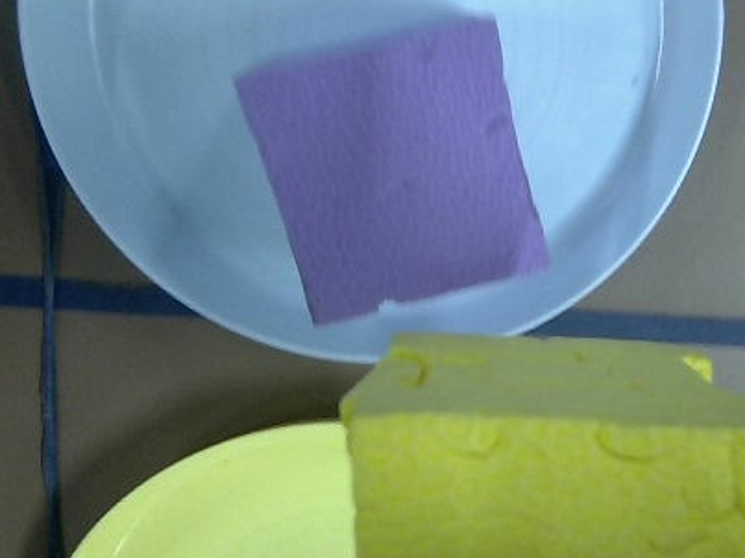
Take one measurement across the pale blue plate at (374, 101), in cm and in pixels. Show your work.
Real size ≈ 20.4 cm
Edges: (34, 101), (712, 101)
Size in pixels = 712 − 34 = 678 px
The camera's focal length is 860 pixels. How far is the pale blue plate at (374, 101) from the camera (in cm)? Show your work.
Distance from the camera = focal length × real size ÷ size in pixels = 860 × 20.4 ÷ 678 = 25.9 cm
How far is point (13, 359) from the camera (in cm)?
28.4
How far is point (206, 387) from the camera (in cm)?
29.5
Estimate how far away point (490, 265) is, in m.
0.28
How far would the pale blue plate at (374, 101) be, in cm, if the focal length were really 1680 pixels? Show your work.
Distance from the camera = focal length × real size ÷ size in pixels = 1680 × 20.4 ÷ 678 = 50.5 cm
